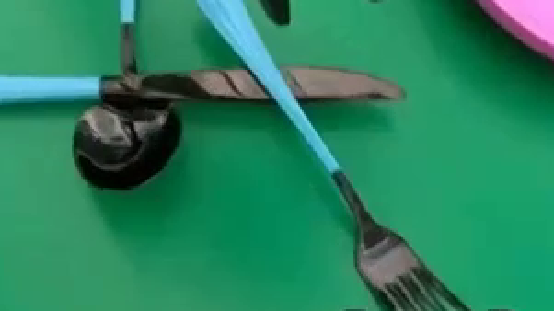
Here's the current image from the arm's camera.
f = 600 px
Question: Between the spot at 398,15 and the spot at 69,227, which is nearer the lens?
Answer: The spot at 69,227

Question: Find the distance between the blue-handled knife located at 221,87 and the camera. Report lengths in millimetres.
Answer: Approx. 270 millimeters

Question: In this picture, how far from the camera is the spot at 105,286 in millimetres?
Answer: Approx. 232 millimeters

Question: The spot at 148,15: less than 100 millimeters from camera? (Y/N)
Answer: N

